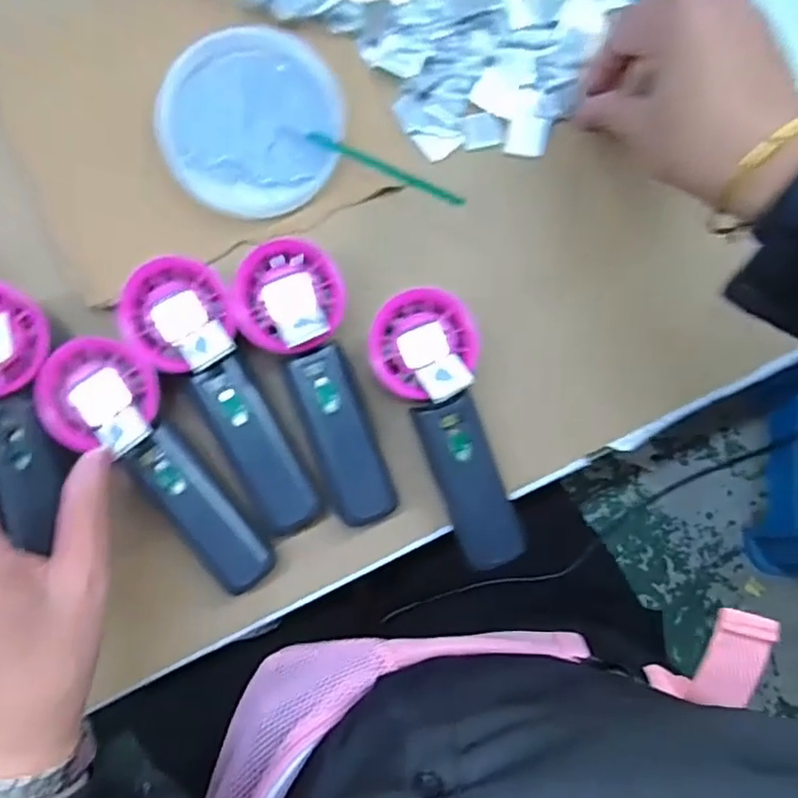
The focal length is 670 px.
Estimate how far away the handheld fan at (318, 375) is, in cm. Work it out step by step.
Endpoints: (277, 238), (350, 527)
Physical size ≈ 16.1 cm
Apparent size = √((350 − 277)² + (527 − 238)²) = 298 px
Distance = focal length × physical size / apparent size = 670 × 16.1 / 298 = 36.2 cm
